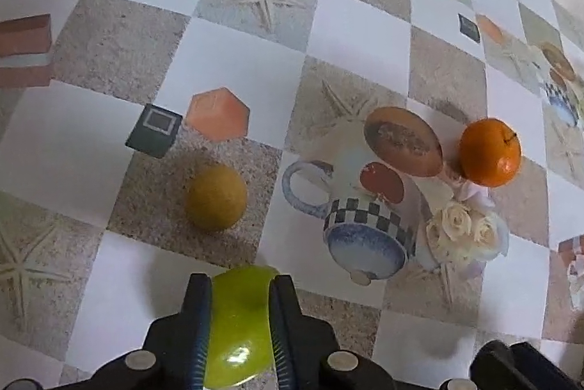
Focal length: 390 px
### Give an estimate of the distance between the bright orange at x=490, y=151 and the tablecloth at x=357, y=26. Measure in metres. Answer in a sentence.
In the real scene, the bright orange and the tablecloth are separated by 0.110 meters, point to point.

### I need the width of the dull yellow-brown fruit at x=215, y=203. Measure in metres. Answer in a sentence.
A gripper closing on the dull yellow-brown fruit at x=215, y=203 needs an opening of about 0.026 meters.

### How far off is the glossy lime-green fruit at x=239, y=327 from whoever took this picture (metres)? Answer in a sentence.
Measured from the camera, the glossy lime-green fruit at x=239, y=327 is 0.123 meters away.

